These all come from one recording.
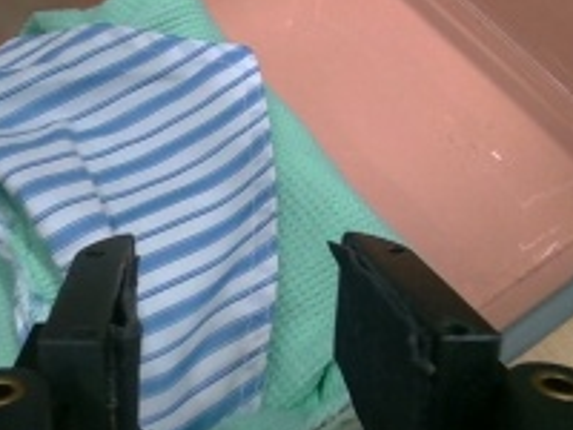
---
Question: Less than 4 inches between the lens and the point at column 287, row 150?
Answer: Nope

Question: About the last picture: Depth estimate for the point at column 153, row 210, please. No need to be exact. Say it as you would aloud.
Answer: Seven inches

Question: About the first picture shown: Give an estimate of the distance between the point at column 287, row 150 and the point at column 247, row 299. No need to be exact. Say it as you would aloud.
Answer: Two inches

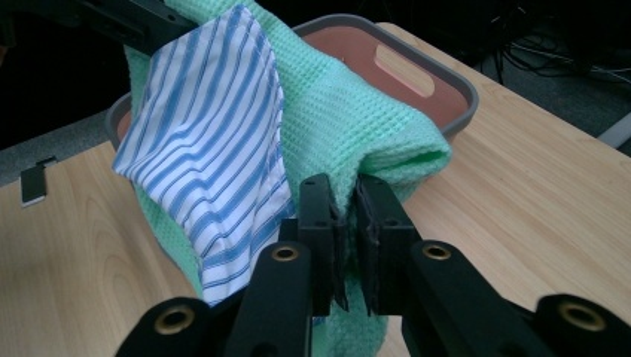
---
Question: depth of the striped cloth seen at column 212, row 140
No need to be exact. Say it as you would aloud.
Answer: Five inches

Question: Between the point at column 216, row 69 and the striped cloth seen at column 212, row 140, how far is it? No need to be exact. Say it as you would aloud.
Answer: One inch

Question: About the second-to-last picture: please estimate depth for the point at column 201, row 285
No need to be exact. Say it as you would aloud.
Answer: Seven inches

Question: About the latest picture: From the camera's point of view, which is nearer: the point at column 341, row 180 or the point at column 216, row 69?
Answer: The point at column 341, row 180

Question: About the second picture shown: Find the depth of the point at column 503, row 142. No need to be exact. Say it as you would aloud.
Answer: Fourteen inches

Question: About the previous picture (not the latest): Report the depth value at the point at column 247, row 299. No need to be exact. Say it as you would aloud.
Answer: Six inches

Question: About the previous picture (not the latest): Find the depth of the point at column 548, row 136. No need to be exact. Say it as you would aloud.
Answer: Ten inches

